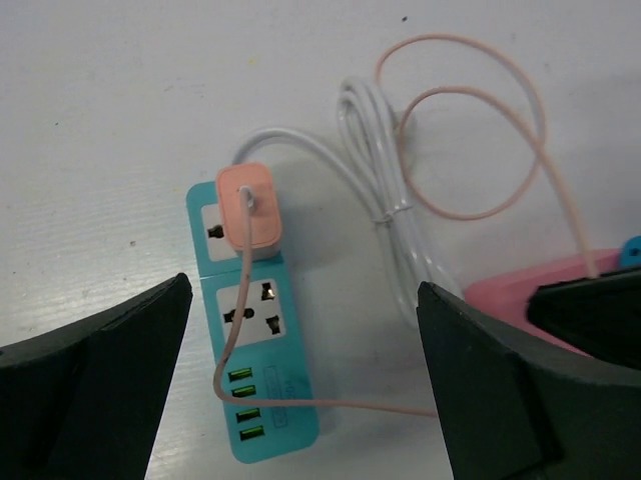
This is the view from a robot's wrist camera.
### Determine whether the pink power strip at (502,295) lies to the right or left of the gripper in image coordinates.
Right.

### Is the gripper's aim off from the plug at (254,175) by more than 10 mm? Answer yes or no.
Yes.

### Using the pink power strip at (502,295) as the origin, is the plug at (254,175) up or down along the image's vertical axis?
Up.

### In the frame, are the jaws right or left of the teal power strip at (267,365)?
Right.

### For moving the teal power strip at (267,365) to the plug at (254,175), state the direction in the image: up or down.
Up.

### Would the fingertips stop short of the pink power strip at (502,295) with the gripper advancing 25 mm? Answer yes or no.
Yes.

